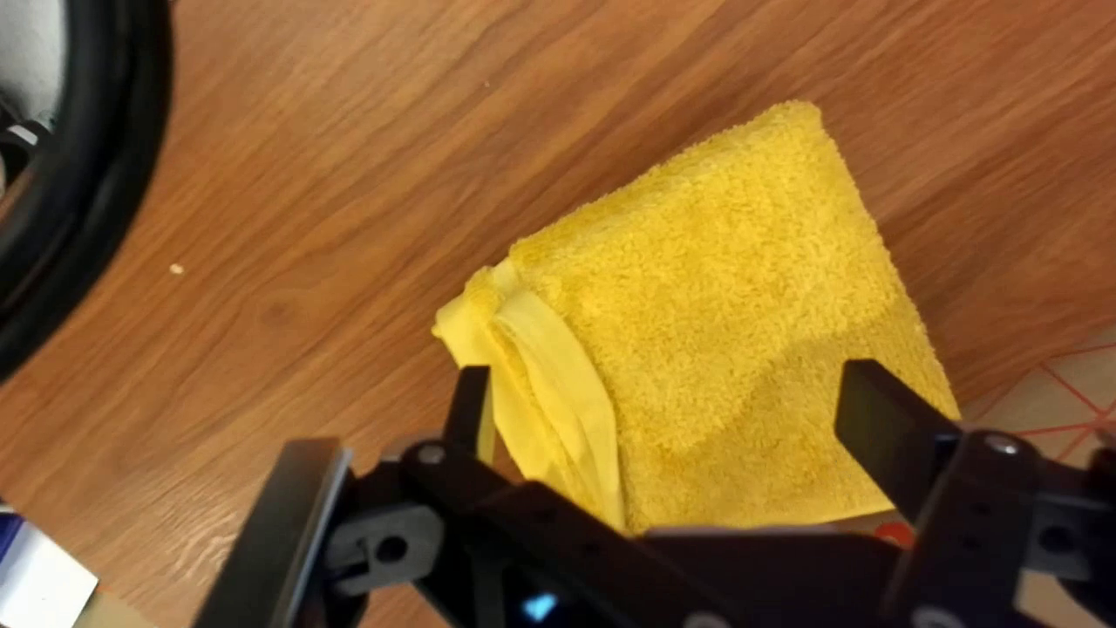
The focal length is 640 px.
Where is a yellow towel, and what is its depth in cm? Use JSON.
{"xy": [668, 321], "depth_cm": 26.7}
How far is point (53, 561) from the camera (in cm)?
106.5
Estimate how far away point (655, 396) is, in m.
0.285
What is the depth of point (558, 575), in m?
0.080
